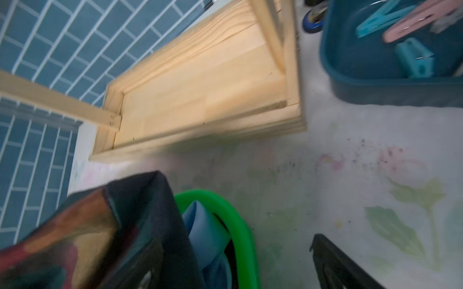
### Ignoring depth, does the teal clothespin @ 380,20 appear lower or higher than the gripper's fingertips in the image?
Higher

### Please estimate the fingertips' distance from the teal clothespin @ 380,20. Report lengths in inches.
About 11.7 inches

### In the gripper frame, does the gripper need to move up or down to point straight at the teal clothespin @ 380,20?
Up

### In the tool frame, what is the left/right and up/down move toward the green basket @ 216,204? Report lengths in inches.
Left: 0.8 inches, down: 1.5 inches

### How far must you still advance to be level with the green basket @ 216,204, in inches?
About 2.7 inches

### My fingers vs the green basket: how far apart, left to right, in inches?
Left: 0.8 inches

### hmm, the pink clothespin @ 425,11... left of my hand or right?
Right

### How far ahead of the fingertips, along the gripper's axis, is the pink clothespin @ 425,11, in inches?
About 6.4 inches

